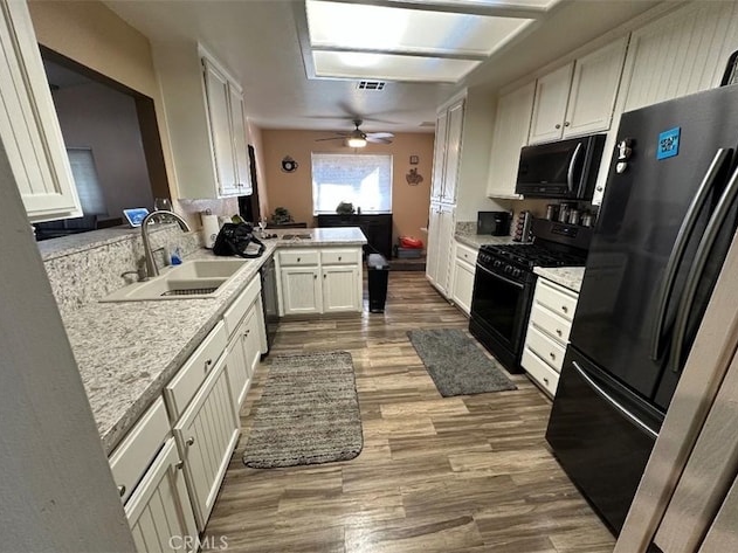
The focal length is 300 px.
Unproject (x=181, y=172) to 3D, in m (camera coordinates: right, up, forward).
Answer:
(-1.43, 0.80, 2.30)

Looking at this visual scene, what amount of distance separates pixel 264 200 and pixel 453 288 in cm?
384

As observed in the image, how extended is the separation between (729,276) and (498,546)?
4.53ft

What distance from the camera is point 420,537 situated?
1.31 metres

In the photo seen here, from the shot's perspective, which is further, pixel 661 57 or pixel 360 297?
pixel 360 297

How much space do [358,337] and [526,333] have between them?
149 cm

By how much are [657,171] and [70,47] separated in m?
2.60

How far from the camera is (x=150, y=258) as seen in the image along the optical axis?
173cm

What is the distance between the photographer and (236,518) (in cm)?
136

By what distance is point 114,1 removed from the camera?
162 cm

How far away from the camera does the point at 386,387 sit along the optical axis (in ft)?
7.37

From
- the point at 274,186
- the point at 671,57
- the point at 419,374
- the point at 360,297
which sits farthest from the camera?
the point at 274,186

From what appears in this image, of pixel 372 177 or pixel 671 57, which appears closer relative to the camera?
pixel 671 57

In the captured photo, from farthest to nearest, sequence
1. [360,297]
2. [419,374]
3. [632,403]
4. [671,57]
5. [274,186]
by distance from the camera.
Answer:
[274,186]
[360,297]
[419,374]
[671,57]
[632,403]

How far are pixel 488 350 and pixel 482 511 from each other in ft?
4.86

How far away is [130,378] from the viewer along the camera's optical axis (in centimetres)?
86

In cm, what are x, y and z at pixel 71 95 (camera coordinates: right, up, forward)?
(-292, 179, 297)

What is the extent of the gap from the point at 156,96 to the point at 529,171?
290 centimetres

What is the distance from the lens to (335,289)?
319cm

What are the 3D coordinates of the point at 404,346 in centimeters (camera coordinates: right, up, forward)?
(33, -66, 281)

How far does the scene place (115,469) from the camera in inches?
28.1

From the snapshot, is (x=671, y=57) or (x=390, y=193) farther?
(x=390, y=193)

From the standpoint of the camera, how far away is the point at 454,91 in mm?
3163
